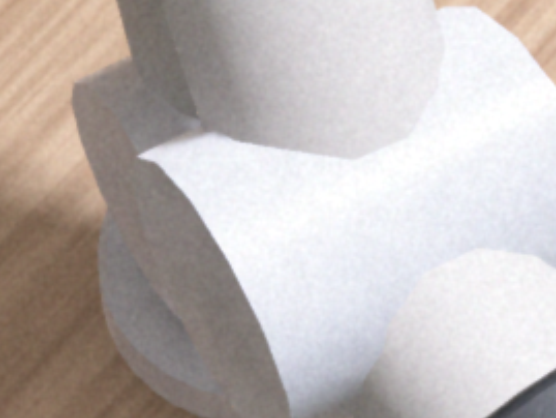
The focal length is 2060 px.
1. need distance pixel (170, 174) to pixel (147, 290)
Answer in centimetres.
24.4 centimetres
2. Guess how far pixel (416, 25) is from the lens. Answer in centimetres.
57.1 centimetres
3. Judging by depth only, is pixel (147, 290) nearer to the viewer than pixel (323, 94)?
No
